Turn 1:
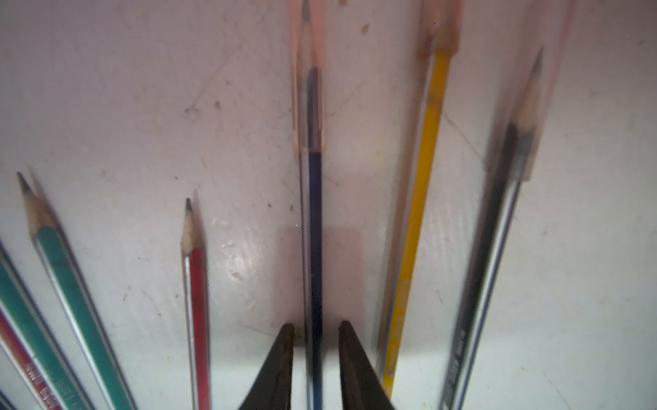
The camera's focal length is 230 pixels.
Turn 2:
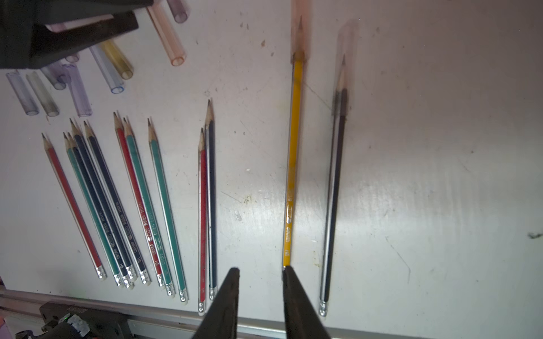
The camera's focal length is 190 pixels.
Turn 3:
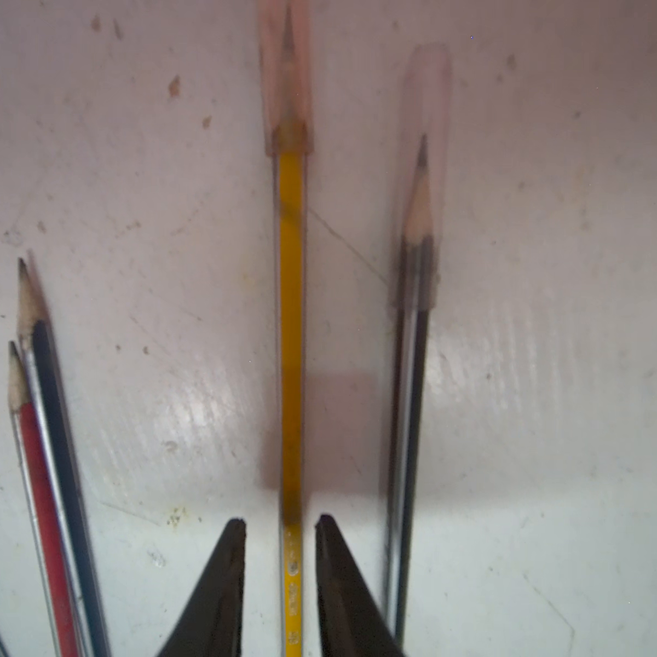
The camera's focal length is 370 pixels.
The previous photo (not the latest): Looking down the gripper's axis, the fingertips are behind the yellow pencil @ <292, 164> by 7.0 cm.
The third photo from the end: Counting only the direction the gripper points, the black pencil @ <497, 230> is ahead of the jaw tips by 0.7 cm.
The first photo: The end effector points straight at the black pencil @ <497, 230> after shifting 6.3 cm right and 4.3 cm up.
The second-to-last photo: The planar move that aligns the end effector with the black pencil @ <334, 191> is 5.2 cm right and 1.2 cm up.
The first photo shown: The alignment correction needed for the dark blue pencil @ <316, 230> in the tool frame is 0.1 cm left and 4.4 cm up.
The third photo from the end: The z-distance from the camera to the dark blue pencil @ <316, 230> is 8.1 cm.
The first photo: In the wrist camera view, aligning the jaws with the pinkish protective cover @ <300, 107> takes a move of 0.6 cm left and 8.1 cm up.
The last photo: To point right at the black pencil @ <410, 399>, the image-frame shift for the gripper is up.
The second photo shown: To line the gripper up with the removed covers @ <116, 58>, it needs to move 13.8 cm left.
